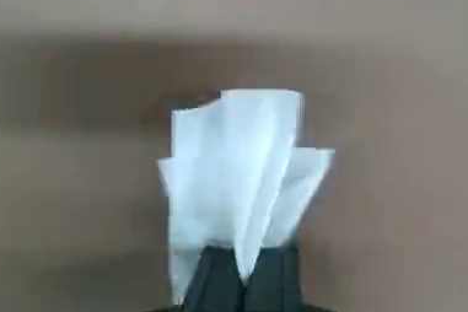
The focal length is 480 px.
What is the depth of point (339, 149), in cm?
17.1
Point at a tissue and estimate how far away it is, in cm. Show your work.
Pixel: (241, 181)
Endpoints: (239, 90), (256, 257)
Apparent size = √((256 - 239)² + (257 - 90)²) = 168 px
Real size ≈ 5.0 cm
Distance = focal length × real size / apparent size = 480 × 5.0 / 168 = 14.3 cm
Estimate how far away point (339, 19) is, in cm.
16.0
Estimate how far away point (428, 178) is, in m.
0.181
